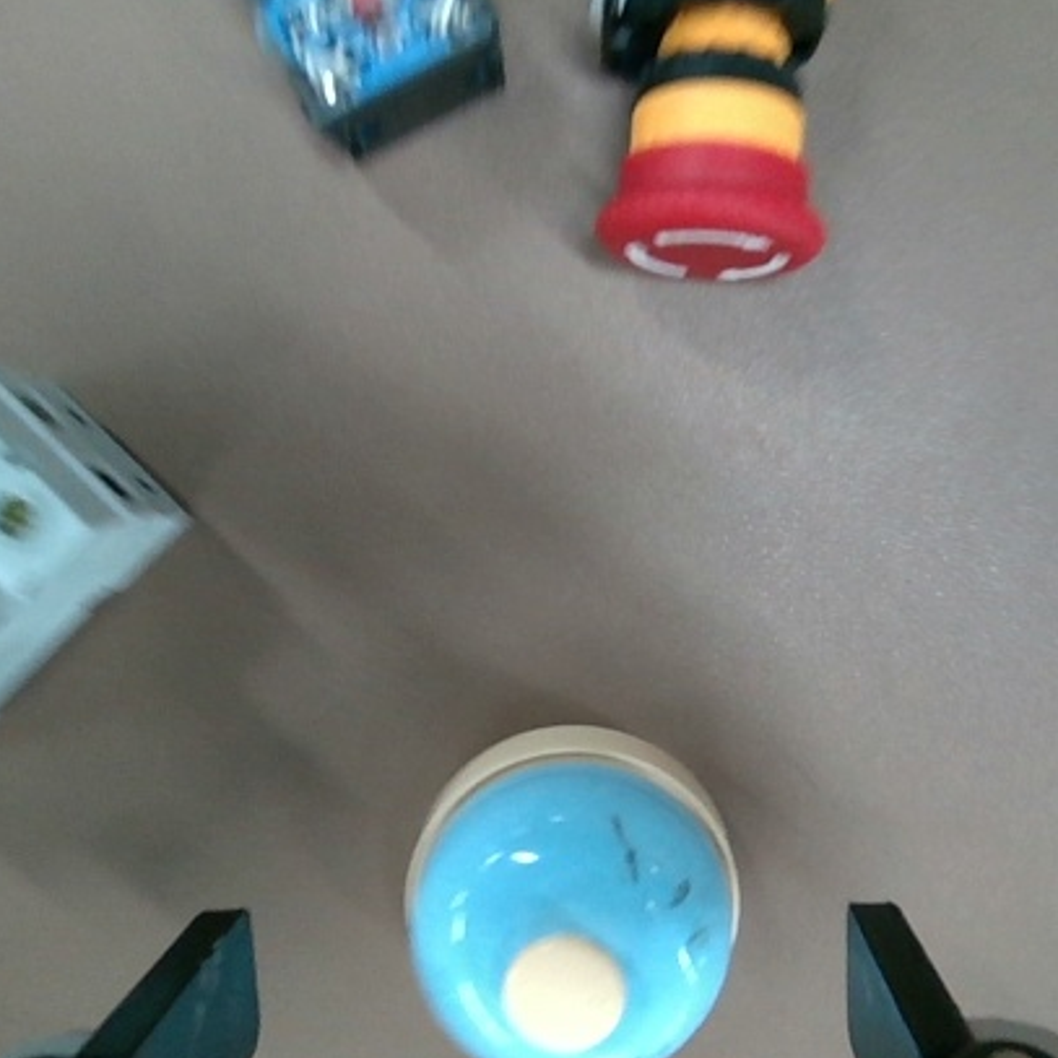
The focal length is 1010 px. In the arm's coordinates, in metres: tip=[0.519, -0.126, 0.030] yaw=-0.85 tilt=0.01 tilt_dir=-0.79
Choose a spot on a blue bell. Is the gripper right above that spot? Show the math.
Blue bell: at (573, 905)
Spot straight below the gripper: (550, 923)
Offset right in the image: about 0.003 m
Offset up in the image: about 0.002 m
Image right, in the arm's axes = (cos(yaw), sin(yaw)) = (cos(-0.85), sin(-0.85)) = (0.660, -0.751)
Image up, in the arm's axes = (-sin(yaw), cos(yaw)) = (0.751, 0.660)
Move = offset right * image right + offset up * image up = 0.003 * (0.660, -0.751) + 0.002 * (0.751, 0.660) = (0.003, -0.001) m
Goal = tip + move = (0.519, -0.126) + (0.003, -0.001) = (0.522, -0.127) m
Distance to move = sqrt(0.003^2 + (-0.001)^2) = 0.003 m
Lined up (within 0.02 m)? 0.003 < 0.02, so yes
